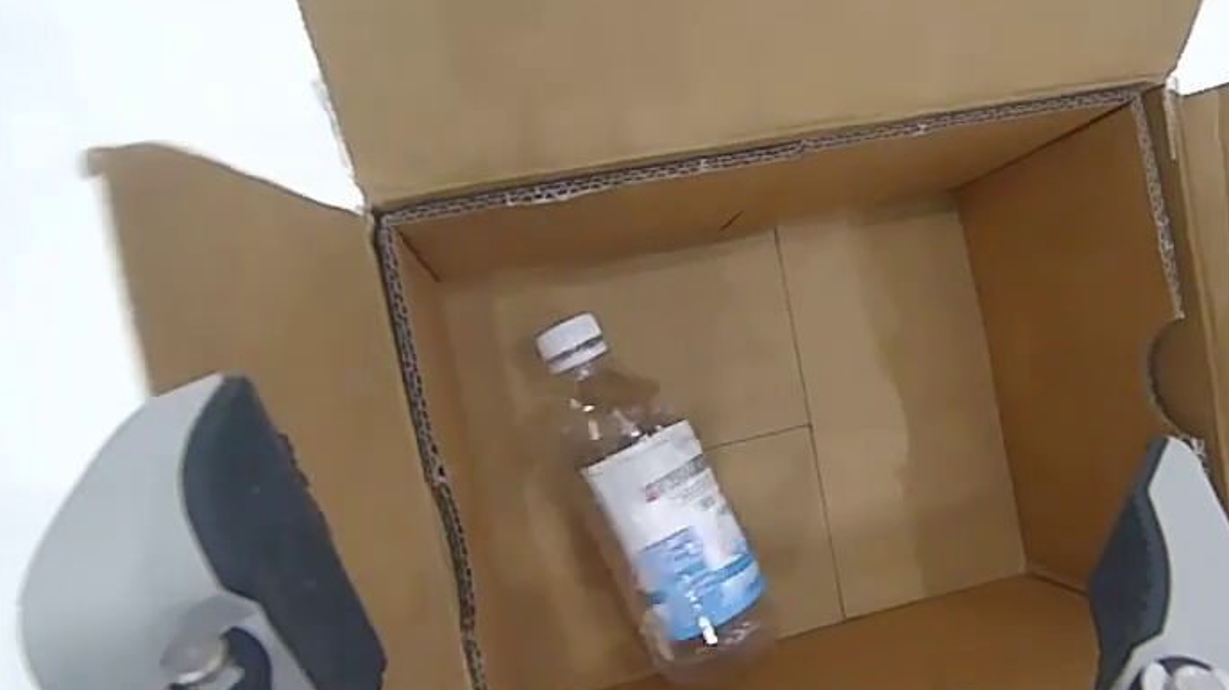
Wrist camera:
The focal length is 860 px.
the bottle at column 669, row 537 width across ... 61 mm.
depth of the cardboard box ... 279 mm.
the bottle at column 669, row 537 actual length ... 182 mm.
